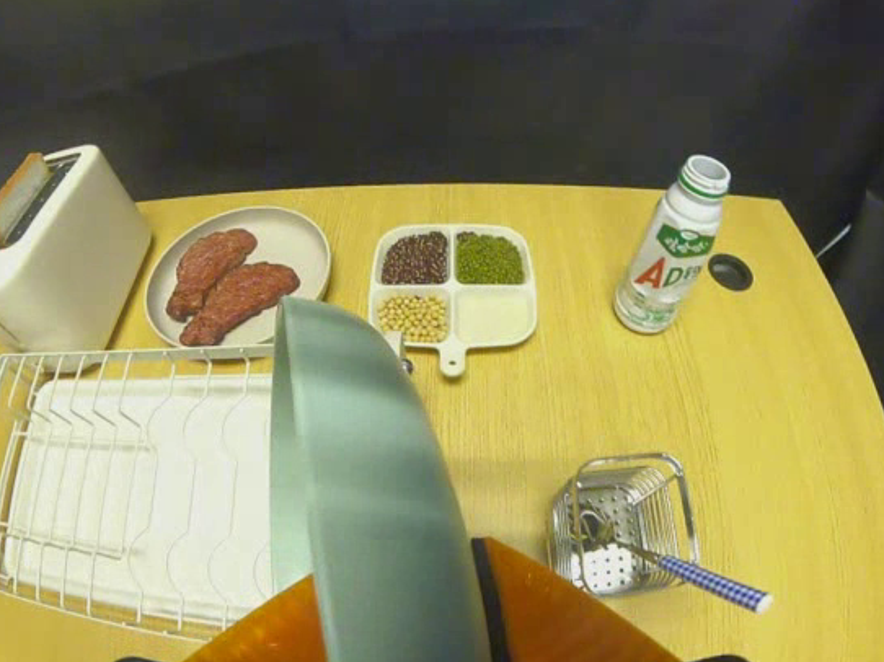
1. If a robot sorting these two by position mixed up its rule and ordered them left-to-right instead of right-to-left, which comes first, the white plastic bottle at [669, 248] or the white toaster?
the white toaster
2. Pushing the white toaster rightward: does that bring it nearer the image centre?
yes
